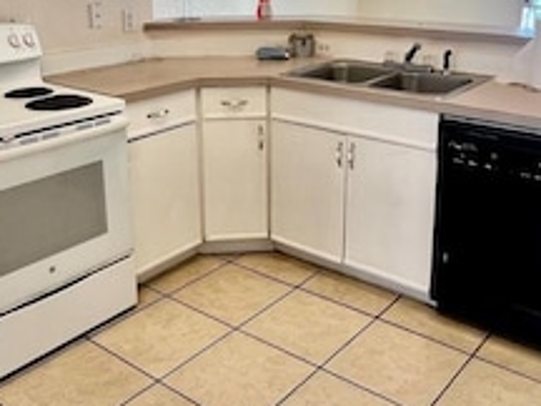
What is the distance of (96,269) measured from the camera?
8.26 ft

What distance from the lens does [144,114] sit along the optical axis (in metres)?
2.62

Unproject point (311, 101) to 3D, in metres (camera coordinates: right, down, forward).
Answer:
(0.18, -0.45, 2.70)

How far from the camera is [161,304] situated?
2784 mm

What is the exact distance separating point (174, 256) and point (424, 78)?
1389 millimetres

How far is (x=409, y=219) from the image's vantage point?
2577 millimetres

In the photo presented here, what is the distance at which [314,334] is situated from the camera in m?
2.56

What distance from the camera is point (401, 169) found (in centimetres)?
251

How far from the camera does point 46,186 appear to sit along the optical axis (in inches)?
88.9

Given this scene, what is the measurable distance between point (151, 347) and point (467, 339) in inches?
47.1

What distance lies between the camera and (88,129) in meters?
2.28

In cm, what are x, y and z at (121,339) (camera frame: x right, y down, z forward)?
(-57, 50, 256)

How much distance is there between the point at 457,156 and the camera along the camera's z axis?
2.31 metres

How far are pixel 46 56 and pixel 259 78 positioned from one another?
97 cm

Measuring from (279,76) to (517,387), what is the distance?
151 centimetres

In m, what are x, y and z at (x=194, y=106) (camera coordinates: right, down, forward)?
(-0.34, -0.44, 2.82)

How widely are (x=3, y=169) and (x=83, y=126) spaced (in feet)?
1.02

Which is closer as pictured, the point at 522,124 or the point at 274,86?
the point at 522,124

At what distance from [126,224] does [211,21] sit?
1.27 metres
